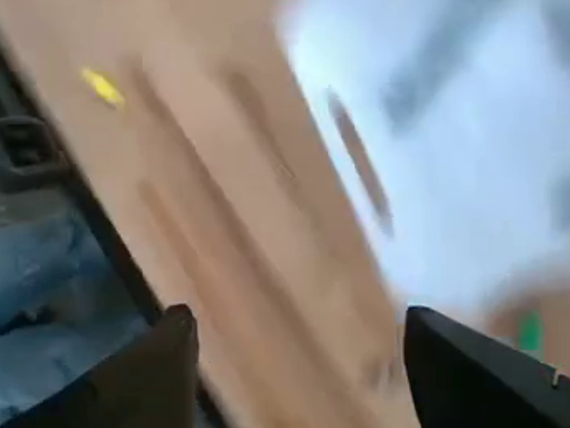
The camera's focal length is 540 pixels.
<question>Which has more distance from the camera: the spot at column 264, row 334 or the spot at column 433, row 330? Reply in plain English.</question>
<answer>Of the two, the spot at column 433, row 330 and the spot at column 264, row 334, the farther is the spot at column 264, row 334.</answer>
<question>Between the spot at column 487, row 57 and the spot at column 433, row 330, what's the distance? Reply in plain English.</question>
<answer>The segment joining the spot at column 487, row 57 and the spot at column 433, row 330 has a length of 19.9 cm.</answer>
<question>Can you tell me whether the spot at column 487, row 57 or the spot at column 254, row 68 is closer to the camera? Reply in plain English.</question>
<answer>When the spot at column 487, row 57 and the spot at column 254, row 68 are compared by distance to the camera, the closer is the spot at column 487, row 57.</answer>
